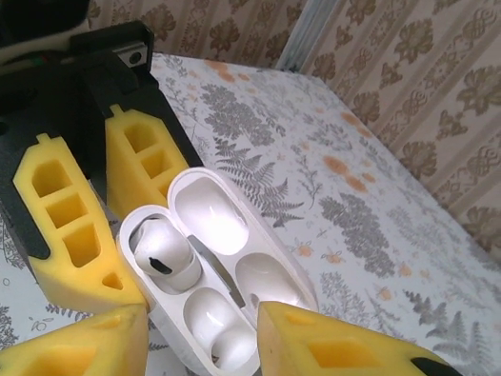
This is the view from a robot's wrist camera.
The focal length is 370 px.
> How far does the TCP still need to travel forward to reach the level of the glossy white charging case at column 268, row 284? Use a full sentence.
The axial distance from the jaws to the glossy white charging case at column 268, row 284 is 0.017 m.
